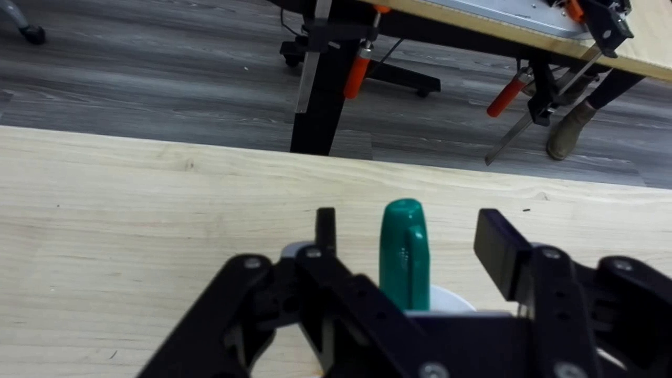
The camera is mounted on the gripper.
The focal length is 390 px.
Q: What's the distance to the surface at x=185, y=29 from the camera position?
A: ~1.58 metres
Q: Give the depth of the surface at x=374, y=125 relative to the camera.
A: ~1.51 metres
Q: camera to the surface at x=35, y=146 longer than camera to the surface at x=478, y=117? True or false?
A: False
